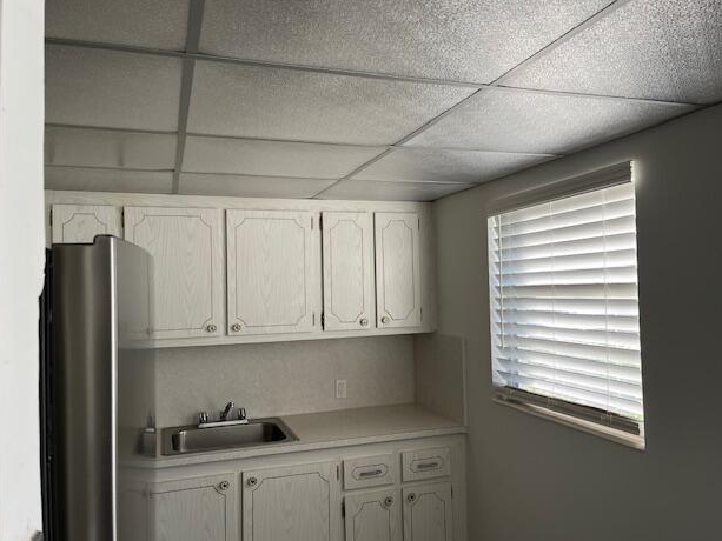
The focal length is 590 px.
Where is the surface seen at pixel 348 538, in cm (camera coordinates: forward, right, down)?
(299, -6, 135)

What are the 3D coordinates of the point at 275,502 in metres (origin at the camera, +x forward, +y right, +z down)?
(2.89, -0.42, 1.13)

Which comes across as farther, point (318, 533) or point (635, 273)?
point (318, 533)

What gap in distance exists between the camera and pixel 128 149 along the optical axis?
207cm

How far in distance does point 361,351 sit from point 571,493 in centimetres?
167

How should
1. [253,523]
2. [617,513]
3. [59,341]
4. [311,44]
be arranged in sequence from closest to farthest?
[59,341] < [311,44] < [617,513] < [253,523]

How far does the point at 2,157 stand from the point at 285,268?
299cm

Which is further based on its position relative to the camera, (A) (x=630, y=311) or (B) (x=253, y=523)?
(B) (x=253, y=523)

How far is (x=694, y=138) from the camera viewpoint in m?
1.78

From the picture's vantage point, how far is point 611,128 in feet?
6.35

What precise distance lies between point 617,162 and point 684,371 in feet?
2.43

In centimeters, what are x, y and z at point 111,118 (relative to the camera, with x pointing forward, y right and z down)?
(169, -72, -44)

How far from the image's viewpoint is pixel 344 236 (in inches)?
132

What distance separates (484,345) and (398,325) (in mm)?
629

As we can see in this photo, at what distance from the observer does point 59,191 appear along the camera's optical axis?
2.82m

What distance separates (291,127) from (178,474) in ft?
5.85

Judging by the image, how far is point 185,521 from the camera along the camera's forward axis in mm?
2757

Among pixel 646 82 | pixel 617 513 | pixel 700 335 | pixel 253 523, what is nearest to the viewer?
pixel 646 82

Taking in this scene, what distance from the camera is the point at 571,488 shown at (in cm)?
234

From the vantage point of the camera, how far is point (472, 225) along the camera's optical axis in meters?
3.09

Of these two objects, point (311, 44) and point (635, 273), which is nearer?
point (311, 44)

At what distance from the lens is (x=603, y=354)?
2.16 m

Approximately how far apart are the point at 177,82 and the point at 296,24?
434mm
